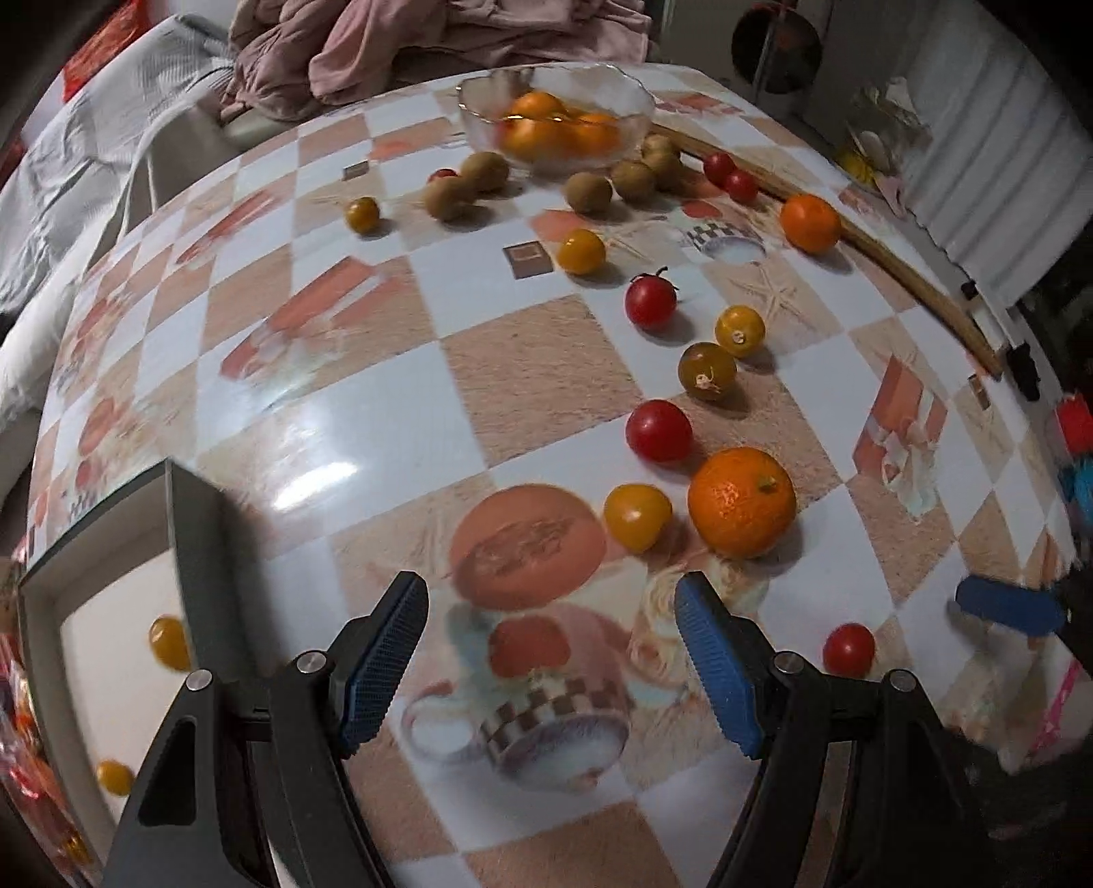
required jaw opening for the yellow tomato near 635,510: 0.8 inches.
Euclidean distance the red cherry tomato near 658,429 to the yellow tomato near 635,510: 1.1 inches.
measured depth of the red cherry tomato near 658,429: 5.3 inches.
